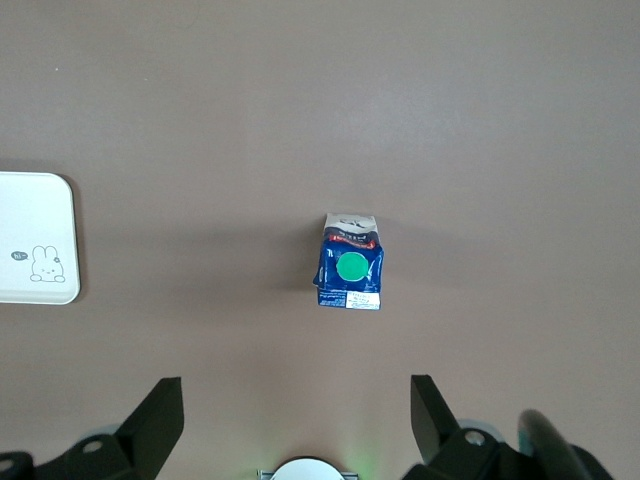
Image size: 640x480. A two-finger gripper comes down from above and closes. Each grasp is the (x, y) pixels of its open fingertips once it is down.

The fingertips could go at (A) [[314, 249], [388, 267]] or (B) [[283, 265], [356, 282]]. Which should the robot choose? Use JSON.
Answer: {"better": "A", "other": "finger_hits_object"}

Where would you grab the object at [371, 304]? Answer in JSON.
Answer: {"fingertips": [[311, 263], [388, 272]]}

